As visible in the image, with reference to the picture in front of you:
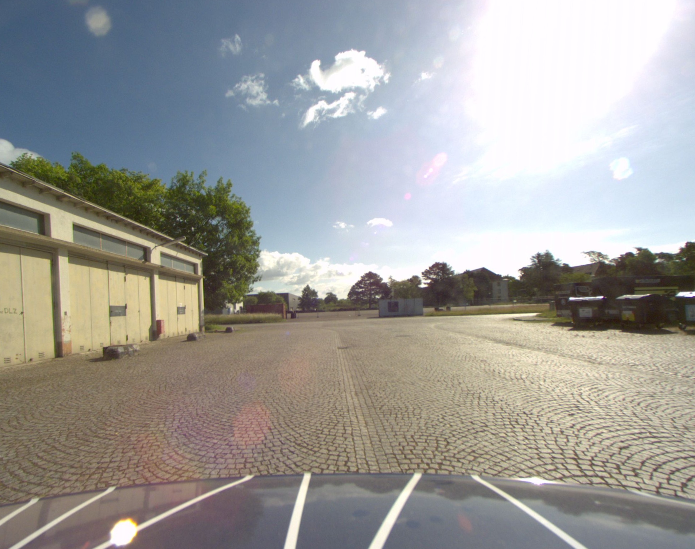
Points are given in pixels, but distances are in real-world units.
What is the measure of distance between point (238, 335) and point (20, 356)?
1156 cm

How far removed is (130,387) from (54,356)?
578cm

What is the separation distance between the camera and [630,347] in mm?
11180

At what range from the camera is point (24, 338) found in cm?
850

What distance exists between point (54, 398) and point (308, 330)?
1881cm

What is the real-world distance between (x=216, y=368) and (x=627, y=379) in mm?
9695

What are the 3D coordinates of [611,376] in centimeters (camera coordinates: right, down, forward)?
(558, 223, 757)

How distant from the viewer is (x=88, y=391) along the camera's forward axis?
241 inches

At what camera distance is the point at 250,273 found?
29.5 metres

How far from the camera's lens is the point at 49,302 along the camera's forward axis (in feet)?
31.3

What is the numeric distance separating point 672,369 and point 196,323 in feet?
71.0

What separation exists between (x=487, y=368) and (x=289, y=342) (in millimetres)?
9480

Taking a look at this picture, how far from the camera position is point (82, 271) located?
1114 centimetres

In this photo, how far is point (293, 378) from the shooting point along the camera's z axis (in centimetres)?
750

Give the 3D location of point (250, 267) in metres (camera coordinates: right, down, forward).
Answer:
(-9.26, -0.66, 29.69)

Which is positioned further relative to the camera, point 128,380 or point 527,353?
point 527,353

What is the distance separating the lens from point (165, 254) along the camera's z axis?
17.2 metres

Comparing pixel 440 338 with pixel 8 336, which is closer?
pixel 8 336

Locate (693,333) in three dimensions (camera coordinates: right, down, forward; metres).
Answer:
(12.88, 2.33, 13.94)

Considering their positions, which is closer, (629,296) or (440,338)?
(440,338)

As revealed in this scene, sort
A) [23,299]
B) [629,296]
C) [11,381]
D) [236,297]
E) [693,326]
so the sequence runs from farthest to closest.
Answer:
[236,297]
[629,296]
[693,326]
[23,299]
[11,381]

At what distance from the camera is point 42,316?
9227mm

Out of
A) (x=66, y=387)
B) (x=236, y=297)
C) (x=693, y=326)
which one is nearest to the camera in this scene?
(x=66, y=387)
